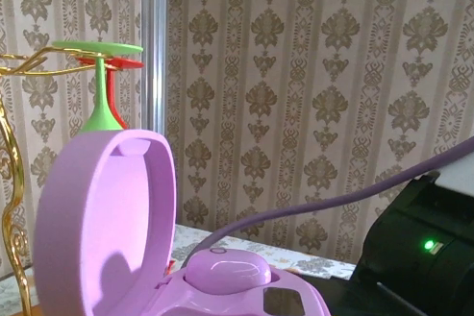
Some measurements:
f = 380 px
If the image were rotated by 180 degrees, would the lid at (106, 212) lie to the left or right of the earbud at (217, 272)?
right
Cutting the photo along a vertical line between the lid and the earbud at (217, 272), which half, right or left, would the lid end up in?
left
